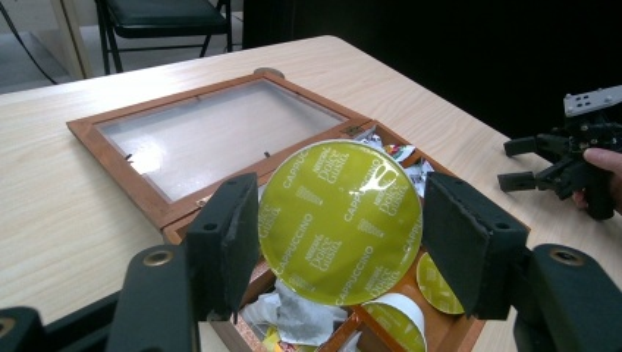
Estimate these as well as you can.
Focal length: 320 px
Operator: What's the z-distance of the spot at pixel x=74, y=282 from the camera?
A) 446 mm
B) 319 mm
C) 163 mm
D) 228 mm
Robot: D
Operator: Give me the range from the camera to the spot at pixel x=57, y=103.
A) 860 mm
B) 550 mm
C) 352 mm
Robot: C
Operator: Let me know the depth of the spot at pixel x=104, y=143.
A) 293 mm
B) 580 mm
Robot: A
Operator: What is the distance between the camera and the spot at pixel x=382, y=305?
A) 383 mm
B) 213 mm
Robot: B
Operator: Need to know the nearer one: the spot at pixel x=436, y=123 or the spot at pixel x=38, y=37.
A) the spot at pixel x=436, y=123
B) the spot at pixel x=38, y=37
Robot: A
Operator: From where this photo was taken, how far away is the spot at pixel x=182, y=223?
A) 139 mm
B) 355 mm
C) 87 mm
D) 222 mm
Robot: D
